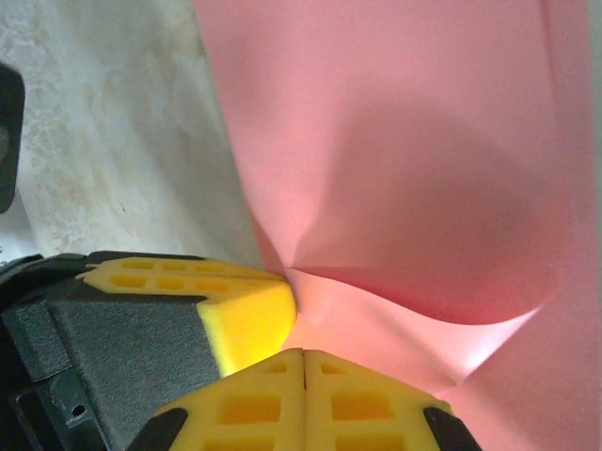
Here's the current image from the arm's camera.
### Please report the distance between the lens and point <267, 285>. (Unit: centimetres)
About 12 centimetres.

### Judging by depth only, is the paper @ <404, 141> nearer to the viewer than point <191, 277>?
Yes.

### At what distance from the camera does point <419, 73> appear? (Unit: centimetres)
About 8 centimetres.

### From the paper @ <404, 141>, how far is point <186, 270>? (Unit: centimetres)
About 8 centimetres.

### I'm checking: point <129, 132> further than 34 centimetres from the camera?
No.

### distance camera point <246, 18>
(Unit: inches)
About 4 inches.

